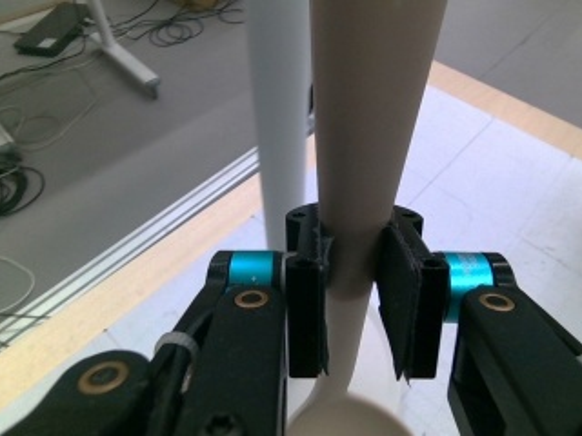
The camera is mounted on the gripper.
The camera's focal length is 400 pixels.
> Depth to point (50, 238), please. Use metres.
1.242m
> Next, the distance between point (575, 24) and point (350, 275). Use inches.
108.3in
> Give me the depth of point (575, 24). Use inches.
82.2in
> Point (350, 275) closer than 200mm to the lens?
yep
